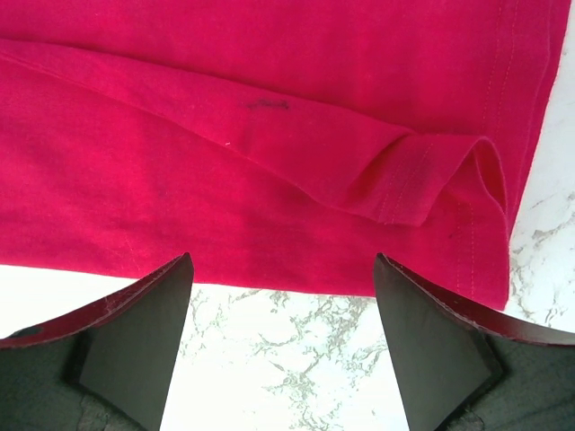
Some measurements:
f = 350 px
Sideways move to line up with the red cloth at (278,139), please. 1mm left
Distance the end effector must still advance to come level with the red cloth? approx. 65mm
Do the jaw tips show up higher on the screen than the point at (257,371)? yes
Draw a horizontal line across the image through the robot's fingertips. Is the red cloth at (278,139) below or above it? above
